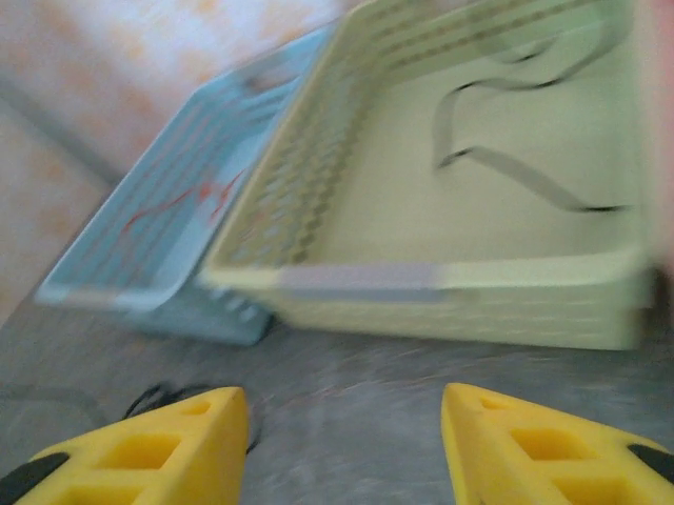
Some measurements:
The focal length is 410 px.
depth at the green basket at <358, 279>	16.6 centimeters
Euclidean distance point <28, 65> to the green basket at <358, 279>	67.8 centimeters
point <529, 271> depth value	13.0 centimeters
depth excess of point <399, 194> over point <390, 485>	11.5 centimeters
lens-to-point <28, 65> distance	58.6 centimeters
